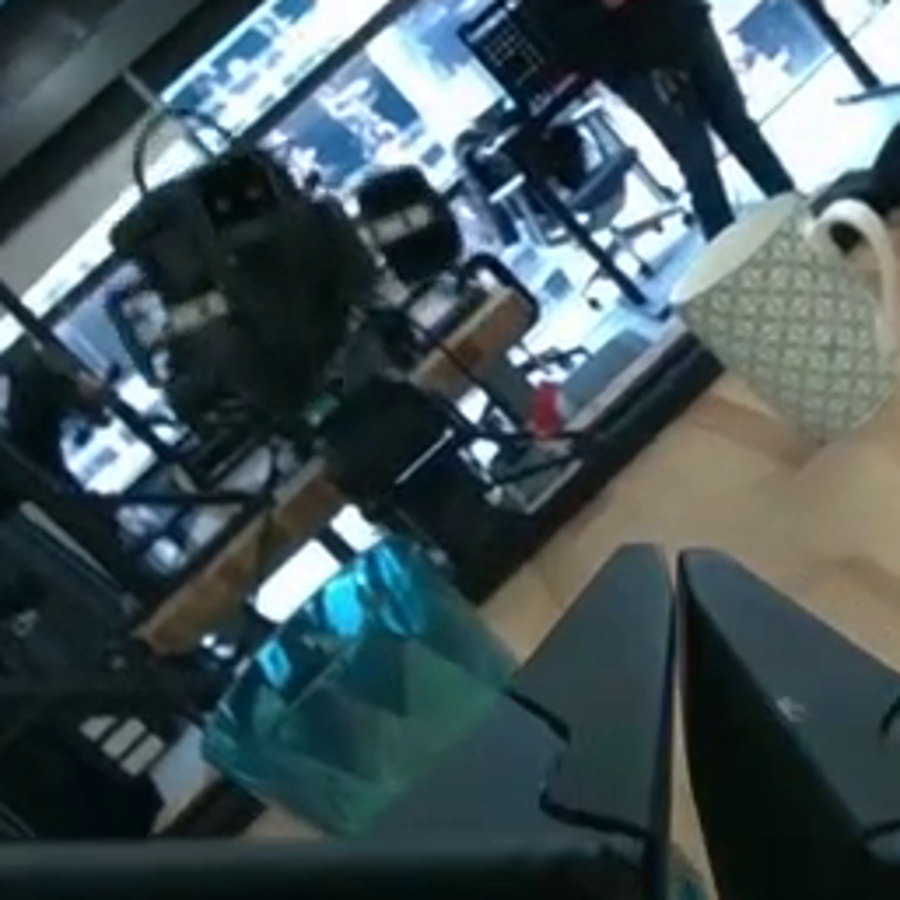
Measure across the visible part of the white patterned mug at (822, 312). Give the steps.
Physical size ≈ 11.9 cm
Edge pixels: (735, 225), (896, 386)
Size in the image = √((896 − 735)² + (386 − 225)²) = 228 px
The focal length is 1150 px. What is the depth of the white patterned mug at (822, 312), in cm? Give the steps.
Distance = focal length × physical size ÷ size in the image = 1150 × 11.9 ÷ 228 = 60.0 cm
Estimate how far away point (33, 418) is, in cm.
218.3
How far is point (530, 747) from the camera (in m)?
0.067
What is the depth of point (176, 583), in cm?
183.4
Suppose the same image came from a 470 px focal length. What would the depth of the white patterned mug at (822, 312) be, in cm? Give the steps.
Distance = focal length × physical size ÷ size in the image = 470 × 11.9 ÷ 228 = 24.5 cm
